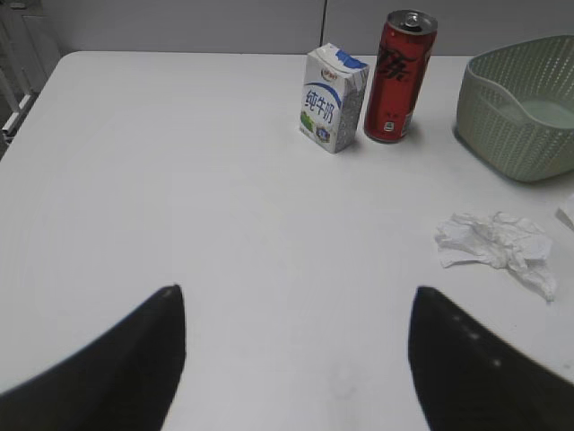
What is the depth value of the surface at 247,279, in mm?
Roughly 390 millimetres from the viewpoint.
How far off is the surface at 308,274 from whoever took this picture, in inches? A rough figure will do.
Approximately 16 inches.
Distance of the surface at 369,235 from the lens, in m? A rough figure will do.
0.43 metres, roughly.
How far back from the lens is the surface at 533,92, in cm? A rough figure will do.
60 centimetres or so.
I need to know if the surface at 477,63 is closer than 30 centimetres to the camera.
no
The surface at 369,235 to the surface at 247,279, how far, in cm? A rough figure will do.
Around 13 centimetres.
